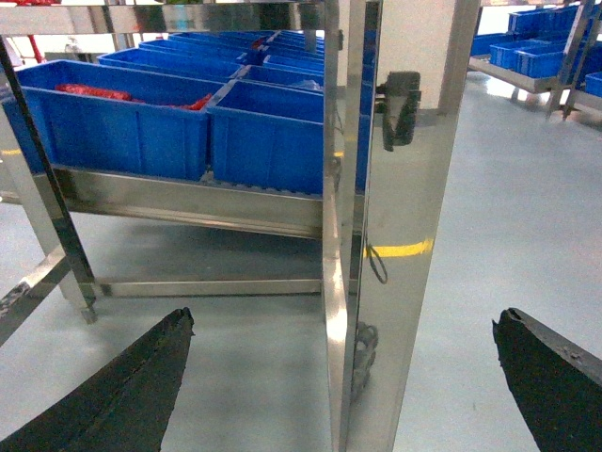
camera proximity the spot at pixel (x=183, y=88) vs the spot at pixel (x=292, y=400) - the spot at pixel (x=292, y=400)
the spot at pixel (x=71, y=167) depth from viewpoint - 0.831 m
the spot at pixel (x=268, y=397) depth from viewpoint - 0.734 m
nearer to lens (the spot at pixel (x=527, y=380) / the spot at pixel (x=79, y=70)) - the spot at pixel (x=527, y=380)
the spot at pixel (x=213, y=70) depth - 1.439 m
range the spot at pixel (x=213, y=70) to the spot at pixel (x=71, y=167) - 0.792 m
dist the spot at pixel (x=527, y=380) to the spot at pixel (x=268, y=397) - 0.719 m
